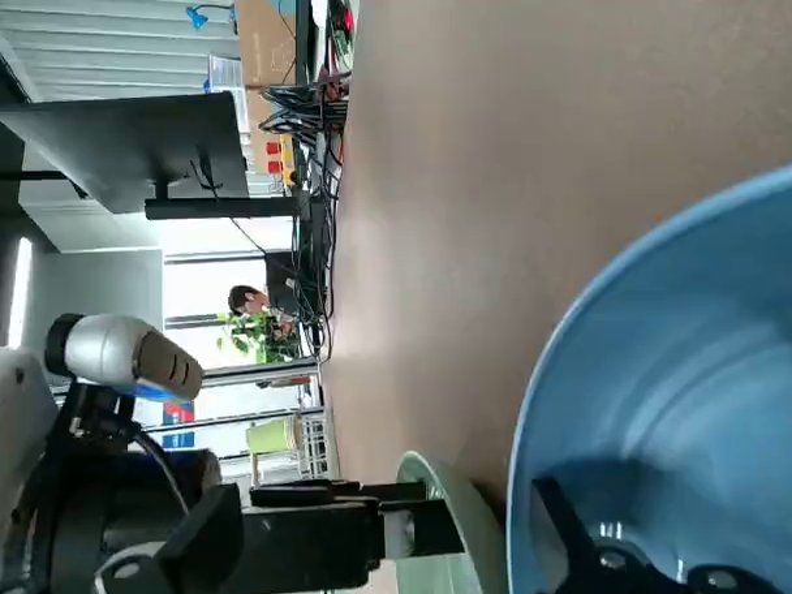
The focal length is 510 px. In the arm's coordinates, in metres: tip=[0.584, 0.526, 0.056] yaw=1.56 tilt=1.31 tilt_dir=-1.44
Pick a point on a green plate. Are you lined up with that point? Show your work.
Green plate: at (444, 589)
Going straight down, the gripper lands at: (570, 462)
Error right in the picture ~ -0.091 m
Error up in the picture ~ -0.130 m
Picture right, in the arm's axes = (cos(yaw), sin(yaw)) = (cos(1.56), sin(1.56)) = (0.011, 1.000)
Picture up, in the arm's axes = (-sin(yaw), cos(yaw)) = (-1.000, 0.011)
Move = error right * picture right + error up * picture up = -0.091 * (0.011, 1.000) + (-0.130) * (-1.000, 0.011) = (0.129, -0.092) m
New position = tip + move = (0.584, 0.526) + (0.129, -0.092) = (0.713, 0.434) m
Distance to move = sqrt(0.129**2 + (-0.092)**2) = 0.158 m
Lined up (within 0.02 m)? 0.158 >= 0.02, so no
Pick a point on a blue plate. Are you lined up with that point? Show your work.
Blue plate: at (679, 407)
Going straight down, the gripper lands at: (570, 462)
Error right in the picture ~ 0.048 m
Error up in the picture ~ 0.043 m
Picture right, in the arm's axes = (cos(yaw), sin(yaw)) = (cos(1.56), sin(1.56)) = (0.011, 1.000)
Picture up, in the arm's axes = (-sin(yaw), cos(yaw)) = (-1.000, 0.011)
Move = error right * picture right + error up * picture up = 0.048 * (0.011, 1.000) + 0.043 * (-1.000, 0.011) = (-0.042, 0.048) m
New position = tip + move = (0.584, 0.526) + (-0.042, 0.048) = (0.542, 0.574) m
Distance to move = sqrt((-0.042)**2 + 0.048**2) = 0.064 m
Lined up (within 0.02 m)? 0.064 >= 0.02, so no
